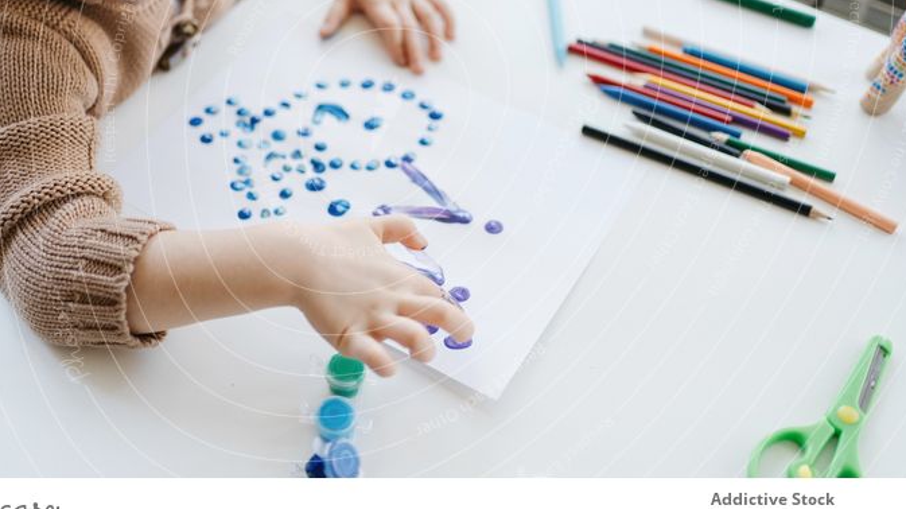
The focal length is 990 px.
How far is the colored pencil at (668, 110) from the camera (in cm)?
64.9
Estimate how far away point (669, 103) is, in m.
0.648
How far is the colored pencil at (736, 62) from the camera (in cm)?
67.9
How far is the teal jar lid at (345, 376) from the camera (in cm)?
49.8
